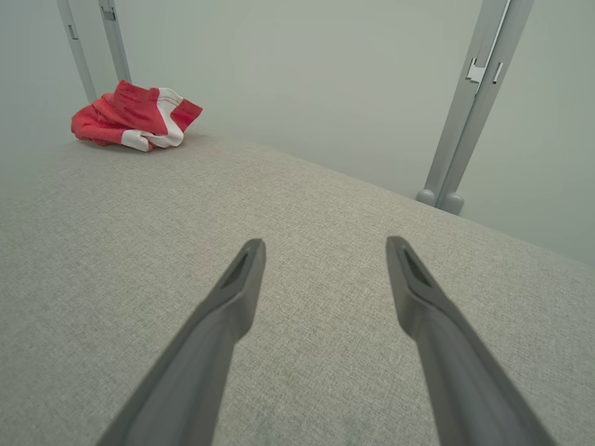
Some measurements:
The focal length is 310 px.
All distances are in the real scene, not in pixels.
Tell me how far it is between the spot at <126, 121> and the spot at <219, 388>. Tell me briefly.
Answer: Just about 42.3cm.
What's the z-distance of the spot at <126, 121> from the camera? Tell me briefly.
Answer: About 40.1cm.
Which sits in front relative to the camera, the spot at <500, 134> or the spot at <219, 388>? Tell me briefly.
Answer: The spot at <219, 388>, by the look of it.
